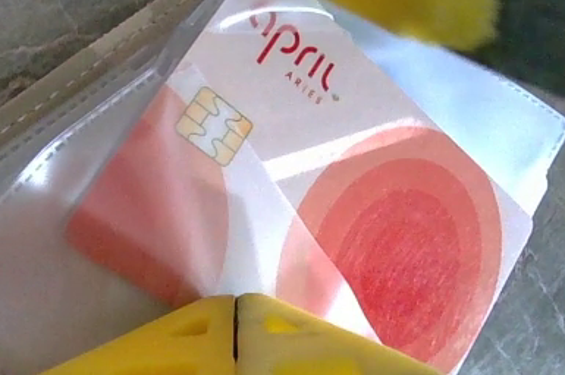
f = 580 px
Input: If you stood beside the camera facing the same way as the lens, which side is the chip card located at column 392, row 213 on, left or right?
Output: right
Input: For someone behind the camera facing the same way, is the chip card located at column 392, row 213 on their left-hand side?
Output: no
